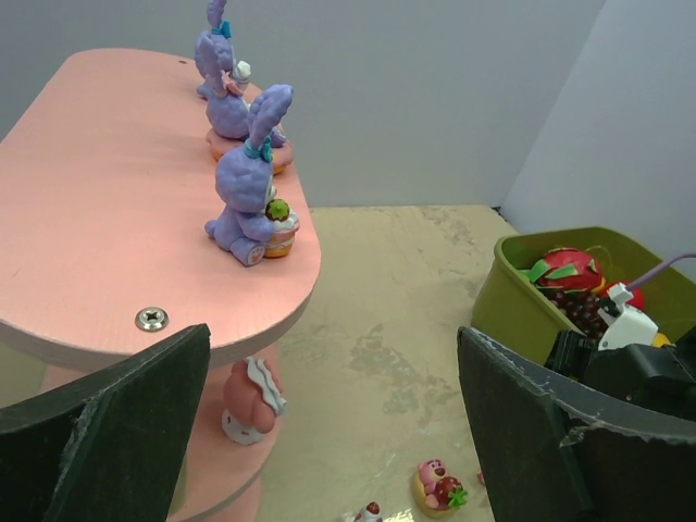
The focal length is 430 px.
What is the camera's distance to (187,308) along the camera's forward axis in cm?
19.1

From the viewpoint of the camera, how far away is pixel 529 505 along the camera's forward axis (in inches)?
3.51

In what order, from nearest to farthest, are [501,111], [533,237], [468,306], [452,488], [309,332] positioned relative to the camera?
1. [452,488]
2. [309,332]
3. [533,237]
4. [468,306]
5. [501,111]

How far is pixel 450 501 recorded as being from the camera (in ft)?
1.558

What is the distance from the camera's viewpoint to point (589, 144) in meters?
0.978

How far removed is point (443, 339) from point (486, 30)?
24.76 inches

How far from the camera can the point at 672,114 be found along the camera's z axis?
2.690 feet

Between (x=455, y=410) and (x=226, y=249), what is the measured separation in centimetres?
50.7

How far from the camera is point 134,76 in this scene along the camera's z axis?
37.0 cm

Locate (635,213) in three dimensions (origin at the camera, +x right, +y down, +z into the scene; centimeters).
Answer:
(59.9, -10.8, 89.4)

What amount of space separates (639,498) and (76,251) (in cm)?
22.4

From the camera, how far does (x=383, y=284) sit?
818mm

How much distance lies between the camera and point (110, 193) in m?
0.238

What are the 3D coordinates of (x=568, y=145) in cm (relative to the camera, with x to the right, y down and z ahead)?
(52.3, -29.3, 103.1)

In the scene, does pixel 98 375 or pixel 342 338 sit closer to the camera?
pixel 98 375

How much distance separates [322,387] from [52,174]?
0.449m

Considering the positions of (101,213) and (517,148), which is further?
(517,148)

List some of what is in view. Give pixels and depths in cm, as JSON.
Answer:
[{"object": "pink shelf", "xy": [98, 218], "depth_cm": 21.9}]
